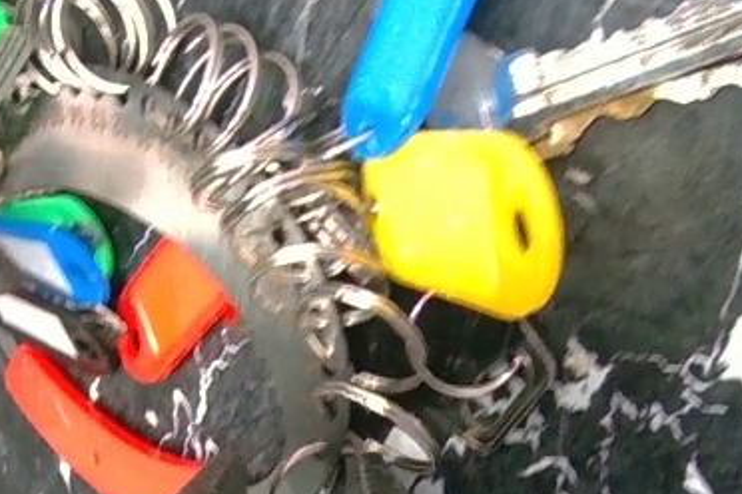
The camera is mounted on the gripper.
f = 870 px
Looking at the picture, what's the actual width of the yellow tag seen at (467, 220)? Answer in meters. 0.021 m
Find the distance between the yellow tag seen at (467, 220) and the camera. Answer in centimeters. 10.5 cm
